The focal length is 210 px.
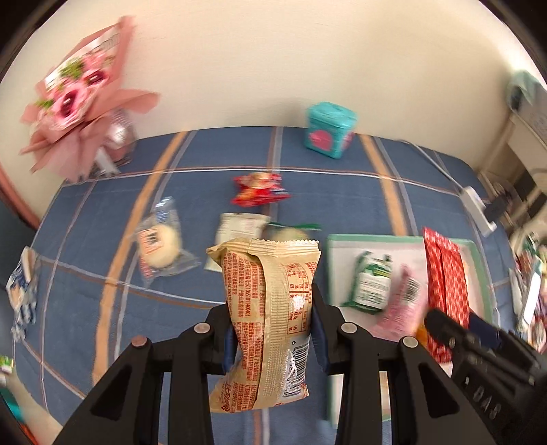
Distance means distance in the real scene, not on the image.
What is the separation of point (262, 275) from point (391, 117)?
507 millimetres

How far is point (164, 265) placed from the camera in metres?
0.234

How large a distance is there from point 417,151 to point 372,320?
1.460 feet

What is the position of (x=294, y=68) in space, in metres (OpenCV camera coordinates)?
(0.044, -0.332, 0.319)

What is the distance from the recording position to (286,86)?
35.4cm

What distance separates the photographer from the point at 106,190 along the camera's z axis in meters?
0.343

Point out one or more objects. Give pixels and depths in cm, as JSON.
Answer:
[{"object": "tan pack", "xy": [270, 308], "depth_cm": 8.4}, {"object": "blue plaid tablecloth", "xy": [342, 192], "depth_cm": 32.3}]

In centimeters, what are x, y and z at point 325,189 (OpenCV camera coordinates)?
(8.5, -7.3, 32.5)

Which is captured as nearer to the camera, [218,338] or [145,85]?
[218,338]

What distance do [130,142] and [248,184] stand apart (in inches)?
14.92

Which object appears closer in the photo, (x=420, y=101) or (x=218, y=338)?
(x=218, y=338)

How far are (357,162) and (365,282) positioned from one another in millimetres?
249

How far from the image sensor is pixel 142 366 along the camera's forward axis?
0.169 ft

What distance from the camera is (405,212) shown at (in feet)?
1.004

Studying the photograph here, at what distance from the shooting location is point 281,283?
89 millimetres

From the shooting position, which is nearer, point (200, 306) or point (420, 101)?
point (200, 306)

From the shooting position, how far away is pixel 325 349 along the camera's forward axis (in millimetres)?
69

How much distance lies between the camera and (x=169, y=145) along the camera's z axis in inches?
15.93
